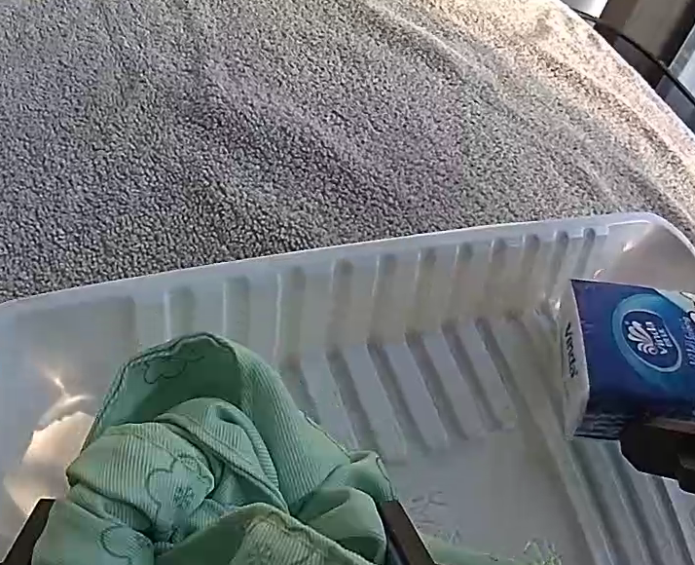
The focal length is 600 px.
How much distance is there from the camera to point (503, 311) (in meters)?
0.207

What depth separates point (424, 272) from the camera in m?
0.181

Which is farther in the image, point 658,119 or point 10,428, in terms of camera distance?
point 658,119

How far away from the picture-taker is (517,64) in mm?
331

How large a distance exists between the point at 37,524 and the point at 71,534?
0.014 meters

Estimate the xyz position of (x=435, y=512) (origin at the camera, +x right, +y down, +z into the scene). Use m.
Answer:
(0.027, 0.063, 0.160)

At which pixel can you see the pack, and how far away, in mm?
(659, 363), 167 mm

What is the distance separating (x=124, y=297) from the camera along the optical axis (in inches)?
5.53

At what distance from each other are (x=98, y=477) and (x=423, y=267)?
0.390 ft

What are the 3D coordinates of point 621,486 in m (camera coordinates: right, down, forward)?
(0.097, 0.064, 0.183)

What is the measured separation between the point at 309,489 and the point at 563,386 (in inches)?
5.05

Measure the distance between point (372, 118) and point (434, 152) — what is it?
30 mm

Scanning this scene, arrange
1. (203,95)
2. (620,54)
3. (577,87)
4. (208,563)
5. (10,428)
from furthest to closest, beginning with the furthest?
(620,54) → (577,87) → (203,95) → (10,428) → (208,563)

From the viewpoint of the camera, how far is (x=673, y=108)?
1.352 ft

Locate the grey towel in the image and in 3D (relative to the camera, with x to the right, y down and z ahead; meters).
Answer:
(26, 178), at (-0.112, -0.040, 0.191)

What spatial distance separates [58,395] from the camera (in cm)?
13.9

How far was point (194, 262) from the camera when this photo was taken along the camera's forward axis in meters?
0.187

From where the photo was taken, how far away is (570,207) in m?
0.262

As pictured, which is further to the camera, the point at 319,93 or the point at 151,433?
the point at 319,93

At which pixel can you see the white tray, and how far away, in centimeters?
(416, 324), 19.1 centimeters
